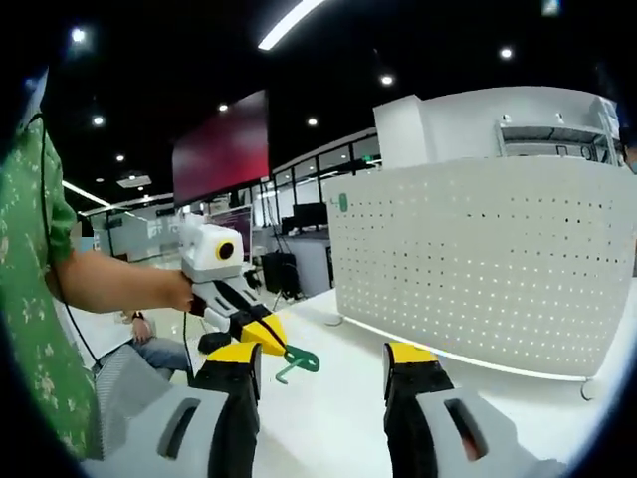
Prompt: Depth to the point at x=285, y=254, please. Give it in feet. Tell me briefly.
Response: The point at x=285, y=254 is at a depth of 8.9 ft.

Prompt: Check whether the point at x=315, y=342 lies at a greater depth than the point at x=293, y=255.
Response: No

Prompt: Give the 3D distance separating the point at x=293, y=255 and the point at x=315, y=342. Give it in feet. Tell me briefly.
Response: Measured in 3D, the distance from the point at x=293, y=255 to the point at x=315, y=342 is 7.4 ft.

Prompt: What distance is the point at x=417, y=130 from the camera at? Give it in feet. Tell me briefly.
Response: The distance between the lens and the point at x=417, y=130 is 7.1 ft.

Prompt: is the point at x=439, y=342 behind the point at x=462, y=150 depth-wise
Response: No

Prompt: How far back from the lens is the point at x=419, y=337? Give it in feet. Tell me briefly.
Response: The distance from the camera to the point at x=419, y=337 is 1.3 ft.

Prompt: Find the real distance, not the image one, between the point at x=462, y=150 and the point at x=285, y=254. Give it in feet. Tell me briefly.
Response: A string stretched from the point at x=462, y=150 to the point at x=285, y=254 would measure 8.8 ft.

